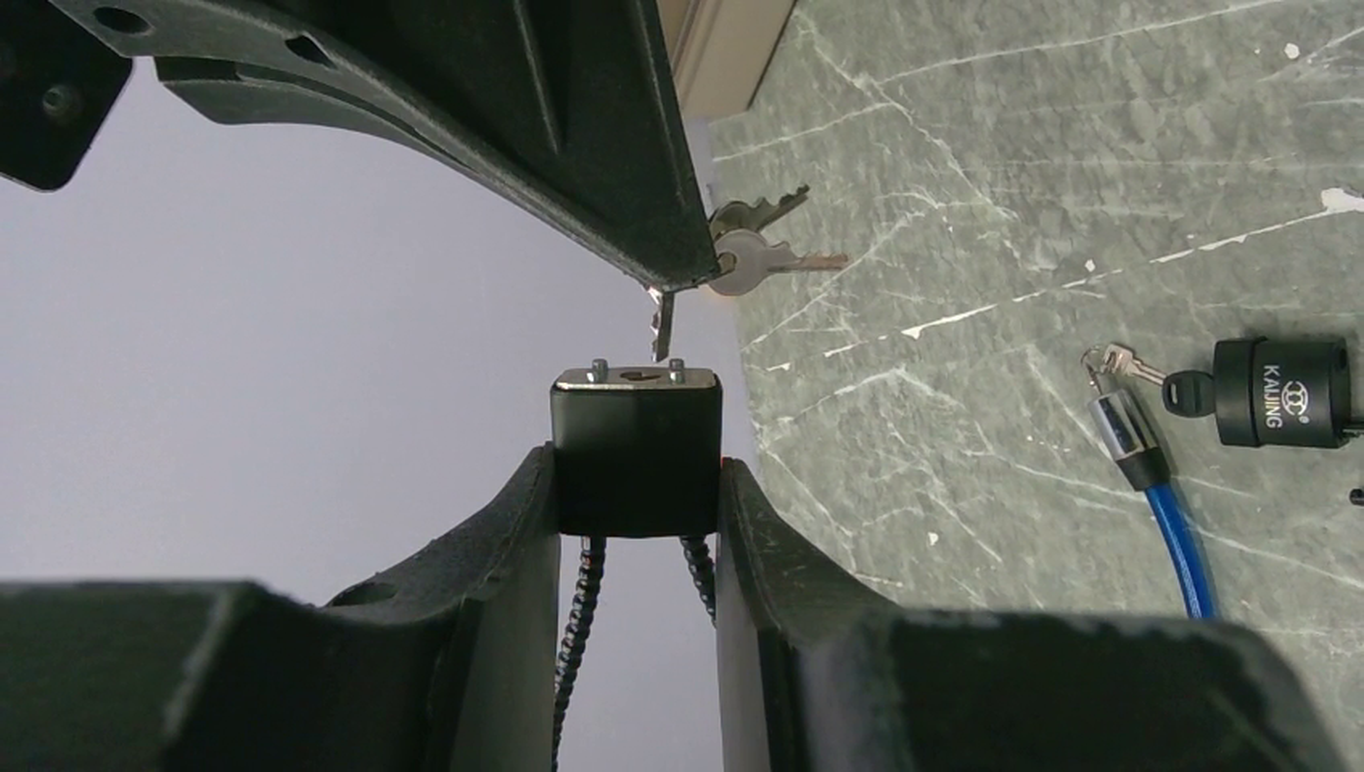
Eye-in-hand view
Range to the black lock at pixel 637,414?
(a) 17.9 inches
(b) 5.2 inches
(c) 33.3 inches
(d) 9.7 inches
(b)
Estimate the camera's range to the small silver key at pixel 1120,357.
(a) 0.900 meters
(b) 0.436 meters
(b)
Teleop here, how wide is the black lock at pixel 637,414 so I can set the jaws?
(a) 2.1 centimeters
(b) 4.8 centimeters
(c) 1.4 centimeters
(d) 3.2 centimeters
(d)
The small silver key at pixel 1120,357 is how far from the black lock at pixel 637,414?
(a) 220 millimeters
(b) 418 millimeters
(b)
